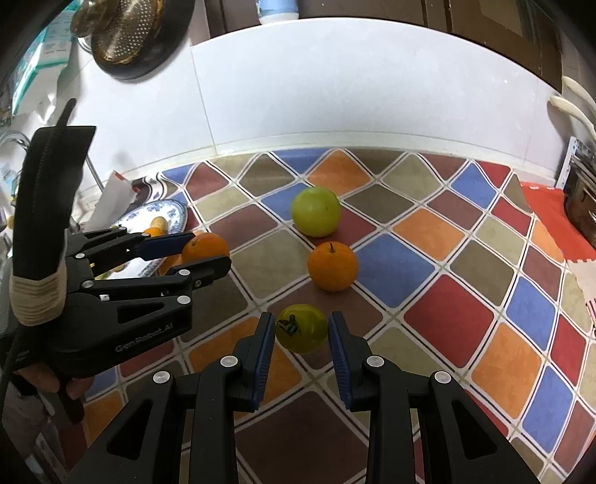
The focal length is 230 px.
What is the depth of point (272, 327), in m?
0.102
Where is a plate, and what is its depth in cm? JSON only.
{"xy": [137, 220], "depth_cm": 30.8}
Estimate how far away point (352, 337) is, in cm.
8.9
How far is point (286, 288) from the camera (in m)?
0.196
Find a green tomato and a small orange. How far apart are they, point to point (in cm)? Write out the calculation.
Green tomato: pixel (315, 207), depth ≈ 21.1 cm
Small orange: pixel (332, 263), depth ≈ 17.1 cm
Difference in the image plane ≈ 5.1 cm
Depth difference = 21.1 − 17.1 = 4.0 cm
Straight-line distance = √(difference in the image plane² + depth difference²) = √(5.1² + 4.0²) = 6.5 cm
